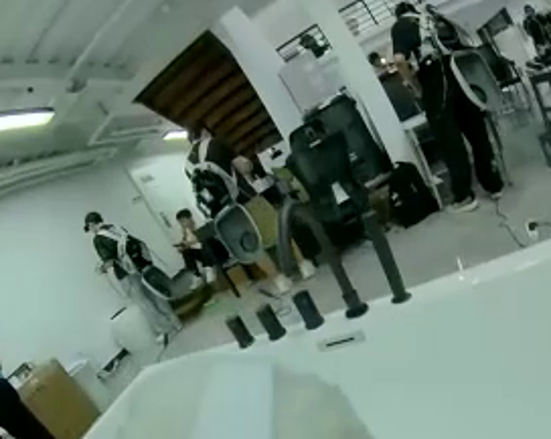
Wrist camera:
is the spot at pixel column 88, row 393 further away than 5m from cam No.
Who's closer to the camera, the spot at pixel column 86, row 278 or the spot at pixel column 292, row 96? The spot at pixel column 86, row 278.
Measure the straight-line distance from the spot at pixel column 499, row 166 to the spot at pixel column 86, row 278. Around 4.3m.
